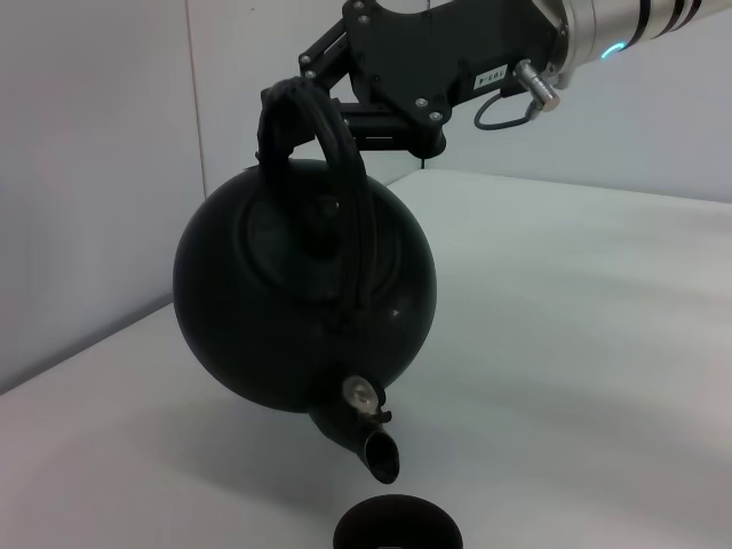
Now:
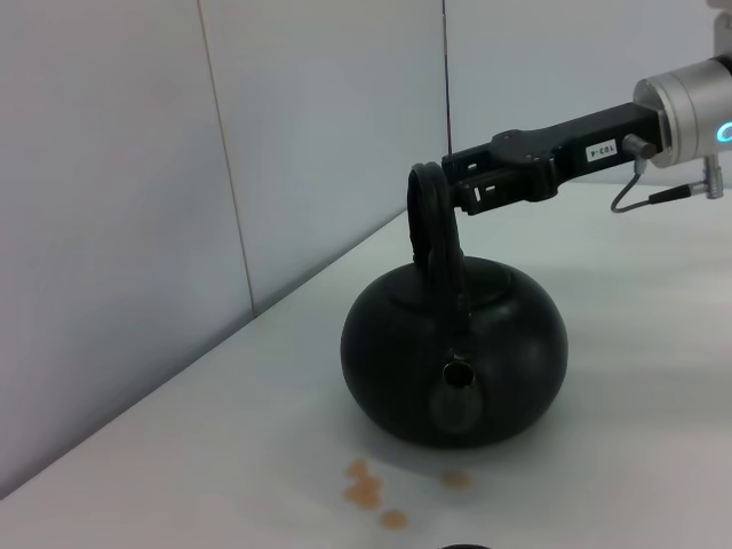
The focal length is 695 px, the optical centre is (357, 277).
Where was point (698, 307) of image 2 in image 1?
[646, 302]
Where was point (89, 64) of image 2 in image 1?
[64, 0]
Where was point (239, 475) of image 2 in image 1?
[182, 424]
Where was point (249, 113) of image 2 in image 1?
[225, 73]
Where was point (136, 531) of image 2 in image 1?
[72, 470]
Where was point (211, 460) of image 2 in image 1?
[155, 409]
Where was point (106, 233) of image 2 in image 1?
[67, 175]
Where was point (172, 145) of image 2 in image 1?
[142, 94]
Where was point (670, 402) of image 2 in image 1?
[611, 386]
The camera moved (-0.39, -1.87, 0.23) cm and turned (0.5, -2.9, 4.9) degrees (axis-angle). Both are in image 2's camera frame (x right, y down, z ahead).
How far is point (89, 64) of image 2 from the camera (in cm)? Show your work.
Same point in image 1: (64, 0)
Lens distortion: small
With the camera's turn undone = (64, 0) rotated by (-0.5, 2.9, -4.9) degrees = (84, 36)
Disparity in y = 36 - 64 = -28 px
Pixels from centre = 36 - 277 = -241 px
Depth = (focal length * move down - pixels from centre * move ahead) / disparity = (695 * (-1.87) - (-241) * 0.23) / (-28) = (-1299.65 - (-55.43)) / (-28) = -1244.22 / (-28) = 44.4 cm
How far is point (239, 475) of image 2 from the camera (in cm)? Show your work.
Same point in image 1: (182, 424)
Lens distortion: small
With the camera's turn undone = (182, 424) rotated by (-0.5, 2.9, -4.9) degrees = (232, 442)
Disparity in y = 442 - 475 = -33 px
Pixels from centre = 442 - 277 = 165 px
Depth = (focal length * move down - pixels from centre * move ahead) / disparity = (695 * (-1.87) - 165 * 0.23) / (-33) = (-1299.65 - 37.95) / (-33) = -1337.6 / (-33) = 40.5 cm
